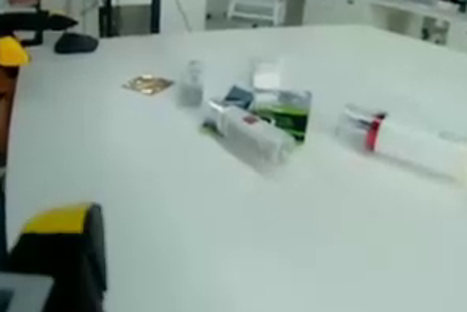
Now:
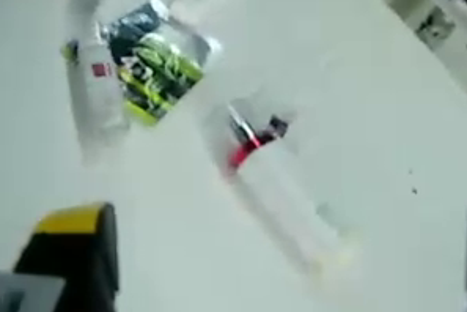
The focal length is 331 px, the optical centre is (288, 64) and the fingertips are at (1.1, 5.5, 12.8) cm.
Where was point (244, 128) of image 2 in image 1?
[363, 119]
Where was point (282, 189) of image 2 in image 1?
[411, 139]
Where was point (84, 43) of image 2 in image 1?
[222, 113]
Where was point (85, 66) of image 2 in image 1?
[236, 123]
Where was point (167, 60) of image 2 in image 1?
[280, 109]
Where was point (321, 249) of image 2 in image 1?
[459, 160]
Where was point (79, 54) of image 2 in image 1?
[219, 124]
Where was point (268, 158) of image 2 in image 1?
[392, 126]
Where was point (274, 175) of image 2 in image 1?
[402, 134]
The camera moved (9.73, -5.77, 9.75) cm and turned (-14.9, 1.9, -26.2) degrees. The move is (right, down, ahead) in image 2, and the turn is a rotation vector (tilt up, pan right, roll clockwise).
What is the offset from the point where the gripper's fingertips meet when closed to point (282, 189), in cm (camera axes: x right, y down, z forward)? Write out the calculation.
Match in image 1: (411, 139)
Lens distortion: large, but it mostly cancels out here
With the camera's turn undone = (411, 139) rotated by (14.9, -1.9, 26.2) degrees = (370, 96)
Shift in y = 96 - 189 = -93 px
Pixels from centre = 96 - 64 = 32 px
Depth = (focal length · move down - pixels from centre · move ahead) / shift = (331 · (-5.77) - 32 · 9.75) / (-93) = (-1909.87 - 312) / (-93) = -2221.87 / (-93) = 23.9 cm
Right of the camera ≈ -0.5 cm
Down from the camera ≈ 9.6 cm
Offset = (right, down, depth) - fingertips = (-0.5, 9.6, 23.9) - (1.1, 5.5, 12.8) = (-1.6, 4.1, 11.1) cm
Between the fingers? no
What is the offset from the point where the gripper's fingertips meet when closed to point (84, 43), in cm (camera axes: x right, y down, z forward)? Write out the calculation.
Match in image 1: (222, 113)
Lens distortion: too large to triangulate
Estimated depth ≈ 24.5 cm
Right of the camera ≈ -17.6 cm
Down from the camera ≈ -1.8 cm
Offset = (right, down, depth) - fingertips = (-17.6, -1.8, 24.5) - (1.1, 5.5, 12.8) = (-18.7, -7.3, 11.7) cm
Between the fingers? no
